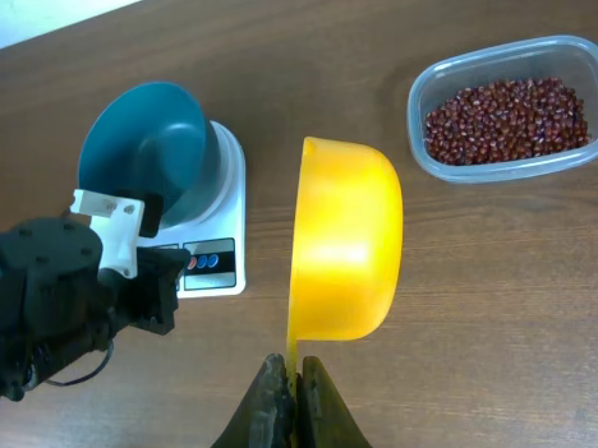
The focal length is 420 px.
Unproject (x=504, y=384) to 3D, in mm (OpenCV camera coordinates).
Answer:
(179, 141, 361)

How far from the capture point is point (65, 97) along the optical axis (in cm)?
66.7

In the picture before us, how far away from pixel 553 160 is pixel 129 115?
438 millimetres

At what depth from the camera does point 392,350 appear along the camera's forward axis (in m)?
0.399

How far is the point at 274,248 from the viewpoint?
18.49 inches

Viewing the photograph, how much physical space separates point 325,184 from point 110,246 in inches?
11.19

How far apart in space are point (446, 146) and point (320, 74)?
0.202 meters

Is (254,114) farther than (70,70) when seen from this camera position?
No

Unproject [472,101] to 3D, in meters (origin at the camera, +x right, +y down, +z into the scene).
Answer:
(0.164, -0.116, 0.392)

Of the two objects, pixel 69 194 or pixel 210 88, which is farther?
pixel 69 194

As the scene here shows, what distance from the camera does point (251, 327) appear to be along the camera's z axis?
1.491 feet

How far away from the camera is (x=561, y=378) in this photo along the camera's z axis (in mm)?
348

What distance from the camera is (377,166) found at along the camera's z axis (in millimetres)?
107

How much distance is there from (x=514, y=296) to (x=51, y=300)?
37.1 cm

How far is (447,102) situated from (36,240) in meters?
0.366

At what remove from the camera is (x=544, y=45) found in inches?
13.91

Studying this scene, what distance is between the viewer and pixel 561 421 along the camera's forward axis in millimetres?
340

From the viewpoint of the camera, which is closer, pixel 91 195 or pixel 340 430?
pixel 340 430

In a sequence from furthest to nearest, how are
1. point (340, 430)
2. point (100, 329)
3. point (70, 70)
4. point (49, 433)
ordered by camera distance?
1. point (70, 70)
2. point (49, 433)
3. point (100, 329)
4. point (340, 430)

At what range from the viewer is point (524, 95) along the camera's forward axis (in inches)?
14.90

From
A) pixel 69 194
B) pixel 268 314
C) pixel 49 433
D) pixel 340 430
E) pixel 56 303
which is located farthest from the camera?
pixel 69 194

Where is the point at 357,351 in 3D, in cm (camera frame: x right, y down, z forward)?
(5.8, 12.6, 41.0)

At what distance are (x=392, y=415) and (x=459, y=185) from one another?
23.2 cm
